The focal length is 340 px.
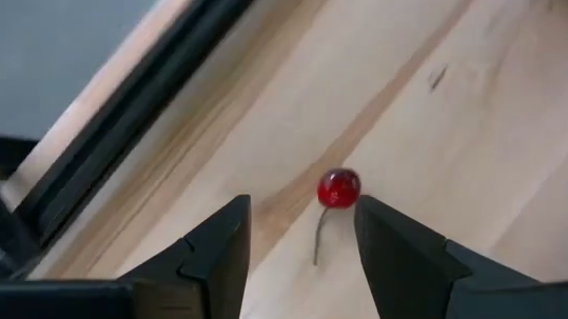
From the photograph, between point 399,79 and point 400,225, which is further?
point 399,79

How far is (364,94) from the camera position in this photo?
0.19 m

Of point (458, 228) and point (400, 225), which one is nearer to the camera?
point (400, 225)

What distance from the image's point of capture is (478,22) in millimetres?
191

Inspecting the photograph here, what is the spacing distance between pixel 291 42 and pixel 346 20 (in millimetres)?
34

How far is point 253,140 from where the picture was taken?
0.19 m

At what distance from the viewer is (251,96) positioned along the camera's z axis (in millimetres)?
194

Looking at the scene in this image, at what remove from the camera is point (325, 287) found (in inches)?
7.38

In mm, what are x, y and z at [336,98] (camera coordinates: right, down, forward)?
(30, -34, 192)

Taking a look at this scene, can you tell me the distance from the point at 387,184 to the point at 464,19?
0.339ft

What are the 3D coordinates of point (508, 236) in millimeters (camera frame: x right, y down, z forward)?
(121, 41, 185)

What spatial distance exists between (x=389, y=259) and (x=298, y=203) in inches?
4.30

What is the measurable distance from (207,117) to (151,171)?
0.04m

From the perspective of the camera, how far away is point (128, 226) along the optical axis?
193 mm

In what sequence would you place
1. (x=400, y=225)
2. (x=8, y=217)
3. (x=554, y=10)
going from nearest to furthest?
(x=400, y=225) < (x=8, y=217) < (x=554, y=10)

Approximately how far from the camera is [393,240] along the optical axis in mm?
79

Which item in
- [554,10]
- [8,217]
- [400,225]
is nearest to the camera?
[400,225]

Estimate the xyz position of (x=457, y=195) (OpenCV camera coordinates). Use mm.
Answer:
(95, 19, 187)

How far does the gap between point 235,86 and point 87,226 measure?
11.7cm

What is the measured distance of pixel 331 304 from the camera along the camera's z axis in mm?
187

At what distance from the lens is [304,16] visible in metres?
0.20

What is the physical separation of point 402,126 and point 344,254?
0.253ft

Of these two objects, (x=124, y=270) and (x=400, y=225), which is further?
(x=124, y=270)
